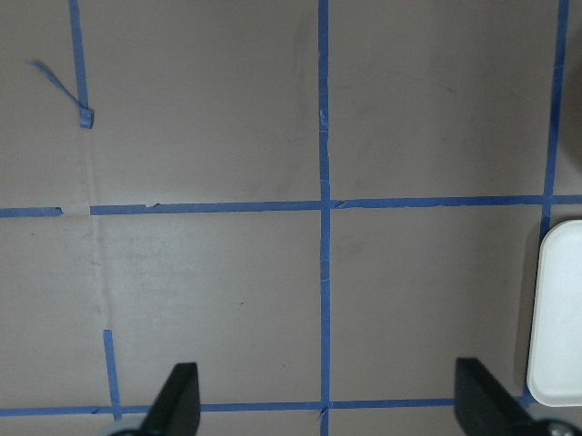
Q: Estimate how far pixel <428, 187> lies from pixel <248, 96> in the physical scene. [centimeters] Number only.
A: 21.0
Q: Estimate how far pixel <369, 20> lies from pixel <363, 188> in the physical scene. [centimeters] Number only.
A: 16.6
Q: Estimate how far pixel <78, 307> lies from pixel <517, 359> in the physical scene. [centimeters] Number only.
A: 50.4
Q: Compute the depth of pixel <428, 187> in camera coordinates. [centimeters] Number only.
A: 44.9
Q: Guess how far pixel <248, 96> is from the lens. [centimeters] Number only.
A: 42.8
Q: How do pixel <369, 20> and pixel <517, 359> compare, which is closer to the camera?
A: pixel <369, 20>
Q: Find the distance between pixel <262, 134> and the camera. [centimeters] Number only.
A: 43.6
Q: How far away from the viewer does pixel <363, 188> sit? [centimeters] Number only.
A: 44.8
